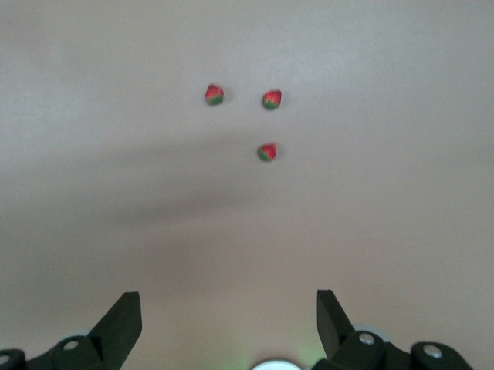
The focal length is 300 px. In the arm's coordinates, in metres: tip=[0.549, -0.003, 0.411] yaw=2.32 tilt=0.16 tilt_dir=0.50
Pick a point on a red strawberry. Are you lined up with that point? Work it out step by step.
Red strawberry: pixel (266, 152)
Spot straight below the gripper: (249, 158)
Offset right in the picture ≈ 0.032 m
Offset up in the picture ≈ 0.014 m
Picture right, in the arm's axes = (cos(yaw), sin(yaw)) = (cos(2.32), sin(2.32)) = (-0.681, 0.732)
Picture up, in the arm's axes = (-sin(yaw), cos(yaw)) = (-0.732, -0.681)
Move = offset right * picture right + offset up * picture up = 0.032 * (-0.681, 0.732) + 0.014 * (-0.732, -0.681) = (-0.032, 0.014) m
Target = tip + move = (0.549, -0.003) + (-0.032, 0.014) = (0.517, 0.011) m
Length of the move = sqrt((-0.032)^2 + 0.014^2) = 0.035 m
Lined up (within 0.02 m)? 0.035 >= 0.02, so no
